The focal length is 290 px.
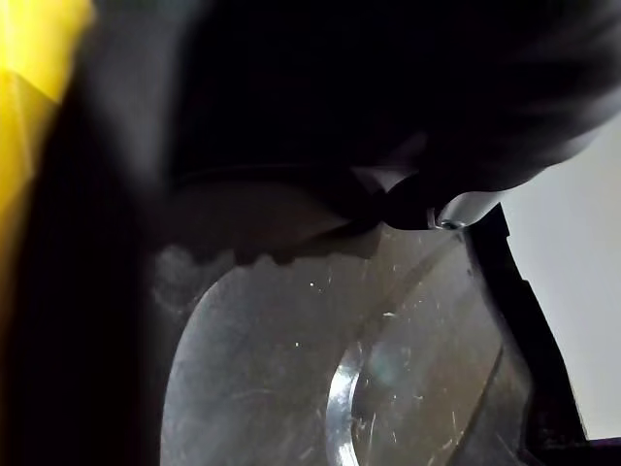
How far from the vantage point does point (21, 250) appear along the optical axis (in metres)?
0.055

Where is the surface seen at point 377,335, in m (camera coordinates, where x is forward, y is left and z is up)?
(0.127, -0.026, -0.040)

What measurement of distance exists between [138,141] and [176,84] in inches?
0.62

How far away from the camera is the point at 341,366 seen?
0.117 metres

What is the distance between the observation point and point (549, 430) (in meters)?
0.103

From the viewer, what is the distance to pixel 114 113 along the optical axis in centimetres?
6.2

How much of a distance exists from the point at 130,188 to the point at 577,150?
0.103 metres

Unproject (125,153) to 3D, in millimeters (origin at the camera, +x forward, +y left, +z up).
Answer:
(67, 43, 20)

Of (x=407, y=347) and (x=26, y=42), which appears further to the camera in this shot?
(x=407, y=347)

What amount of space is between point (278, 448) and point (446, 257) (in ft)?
0.341

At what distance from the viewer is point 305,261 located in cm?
11.3

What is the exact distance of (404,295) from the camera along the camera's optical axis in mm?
132

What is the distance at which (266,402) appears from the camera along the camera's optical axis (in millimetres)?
98

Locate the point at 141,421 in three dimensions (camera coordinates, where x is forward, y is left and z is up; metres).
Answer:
(0.069, 0.041, -0.042)

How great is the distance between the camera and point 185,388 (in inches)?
3.42

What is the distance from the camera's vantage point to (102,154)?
6.4 cm

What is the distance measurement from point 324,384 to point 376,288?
0.144ft

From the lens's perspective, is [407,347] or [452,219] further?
[407,347]

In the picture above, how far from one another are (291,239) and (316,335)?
0.038 meters

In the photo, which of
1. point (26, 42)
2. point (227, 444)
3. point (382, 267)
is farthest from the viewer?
point (382, 267)

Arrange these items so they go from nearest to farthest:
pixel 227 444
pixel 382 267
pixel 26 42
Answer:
pixel 26 42 < pixel 227 444 < pixel 382 267

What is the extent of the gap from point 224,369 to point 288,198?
59mm
